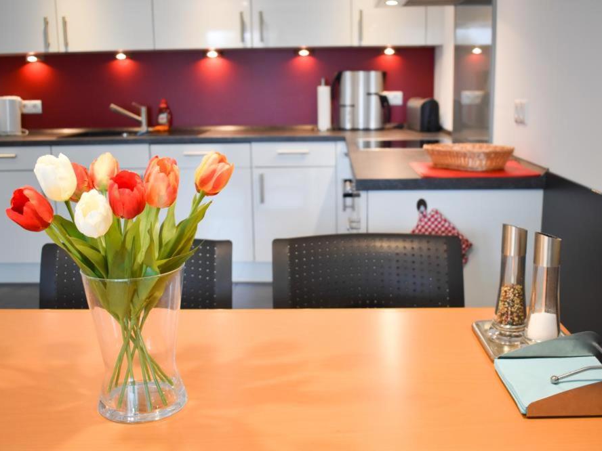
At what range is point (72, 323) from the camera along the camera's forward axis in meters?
1.48

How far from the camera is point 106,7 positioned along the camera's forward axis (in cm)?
430

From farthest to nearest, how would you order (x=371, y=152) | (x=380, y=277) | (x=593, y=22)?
1. (x=371, y=152)
2. (x=593, y=22)
3. (x=380, y=277)

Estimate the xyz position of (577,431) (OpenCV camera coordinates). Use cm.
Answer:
(38, 29, 101)

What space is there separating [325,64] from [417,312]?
3467 millimetres

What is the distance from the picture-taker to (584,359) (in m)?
1.22

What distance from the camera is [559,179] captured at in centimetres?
235

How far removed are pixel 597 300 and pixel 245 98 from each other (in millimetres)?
3221

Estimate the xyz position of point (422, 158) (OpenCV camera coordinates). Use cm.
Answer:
(52, -29, 312)

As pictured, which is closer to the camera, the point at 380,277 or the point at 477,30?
the point at 380,277

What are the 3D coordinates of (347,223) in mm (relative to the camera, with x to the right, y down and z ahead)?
(267, -14, 4215)

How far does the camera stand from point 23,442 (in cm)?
101

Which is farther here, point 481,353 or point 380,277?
point 380,277

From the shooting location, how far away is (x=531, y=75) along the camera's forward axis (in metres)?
2.70

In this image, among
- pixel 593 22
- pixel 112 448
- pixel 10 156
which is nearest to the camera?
pixel 112 448

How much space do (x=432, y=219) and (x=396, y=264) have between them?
840 millimetres

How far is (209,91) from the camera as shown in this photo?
479 cm

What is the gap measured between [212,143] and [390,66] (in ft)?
4.35

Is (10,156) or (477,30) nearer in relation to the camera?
(477,30)

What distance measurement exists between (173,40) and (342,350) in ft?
11.2

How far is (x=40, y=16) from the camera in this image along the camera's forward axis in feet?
14.2

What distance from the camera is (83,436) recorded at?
1.02 m

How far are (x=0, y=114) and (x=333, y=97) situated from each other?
2095 mm
